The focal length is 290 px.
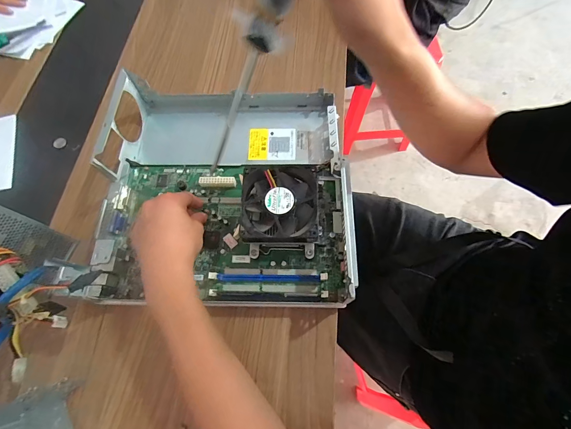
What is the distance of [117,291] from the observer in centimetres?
37.3

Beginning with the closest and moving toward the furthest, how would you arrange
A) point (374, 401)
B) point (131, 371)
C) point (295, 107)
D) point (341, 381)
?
point (131, 371) → point (295, 107) → point (374, 401) → point (341, 381)

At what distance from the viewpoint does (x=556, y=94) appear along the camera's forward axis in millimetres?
1447

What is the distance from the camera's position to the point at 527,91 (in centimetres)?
144.1

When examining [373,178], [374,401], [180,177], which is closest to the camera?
[180,177]

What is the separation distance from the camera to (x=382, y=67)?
0.261 m

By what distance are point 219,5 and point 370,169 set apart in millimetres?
873

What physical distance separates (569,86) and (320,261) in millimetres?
1910

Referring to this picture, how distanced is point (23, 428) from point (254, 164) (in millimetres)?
384

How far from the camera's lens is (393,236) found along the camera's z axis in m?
0.469

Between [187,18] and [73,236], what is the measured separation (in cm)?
47.2

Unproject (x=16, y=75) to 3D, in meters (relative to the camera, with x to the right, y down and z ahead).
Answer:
(-0.500, -0.258, 0.538)

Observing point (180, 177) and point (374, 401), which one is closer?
point (180, 177)

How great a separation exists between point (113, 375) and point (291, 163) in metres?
0.367

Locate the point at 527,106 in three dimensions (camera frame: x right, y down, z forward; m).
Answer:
(1.236, -0.554, 1.479)

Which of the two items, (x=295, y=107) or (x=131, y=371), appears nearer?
(x=131, y=371)

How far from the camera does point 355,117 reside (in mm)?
1142

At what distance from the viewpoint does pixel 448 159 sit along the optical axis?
38.4 cm

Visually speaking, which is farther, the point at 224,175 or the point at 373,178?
the point at 373,178

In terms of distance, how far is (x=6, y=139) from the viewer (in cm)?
47.8

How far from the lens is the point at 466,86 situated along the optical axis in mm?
1462

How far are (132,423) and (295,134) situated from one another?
43.7 cm

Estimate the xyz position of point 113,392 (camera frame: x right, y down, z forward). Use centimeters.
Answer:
(-21.1, 21.8, 35.5)
